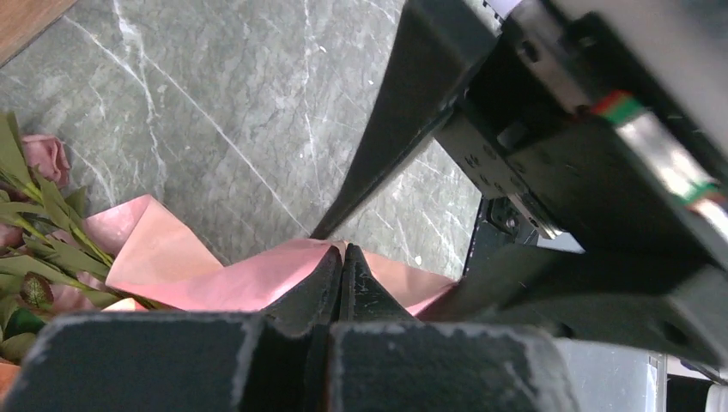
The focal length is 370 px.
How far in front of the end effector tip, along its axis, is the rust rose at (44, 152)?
0.100 meters more.

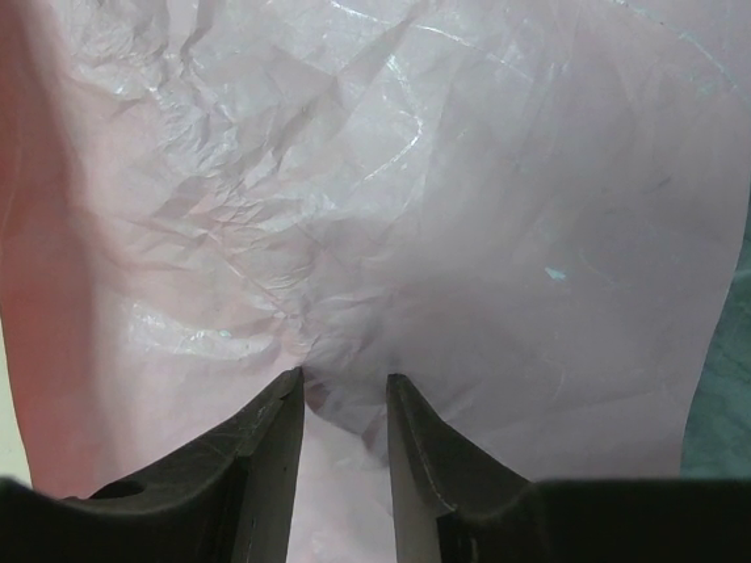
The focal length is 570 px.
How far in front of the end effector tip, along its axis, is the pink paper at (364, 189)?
0.020 meters more.

